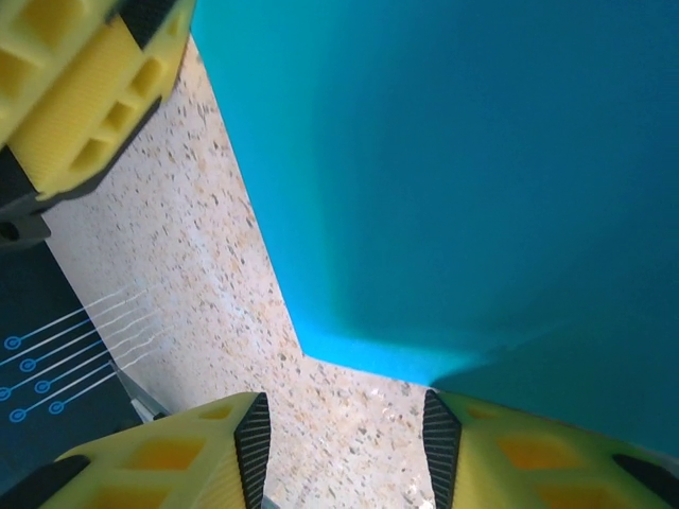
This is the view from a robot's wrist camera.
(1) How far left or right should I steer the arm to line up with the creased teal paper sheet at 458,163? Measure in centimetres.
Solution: right by 1.7
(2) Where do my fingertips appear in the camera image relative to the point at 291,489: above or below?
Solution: above
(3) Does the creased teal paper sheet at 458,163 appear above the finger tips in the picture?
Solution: yes
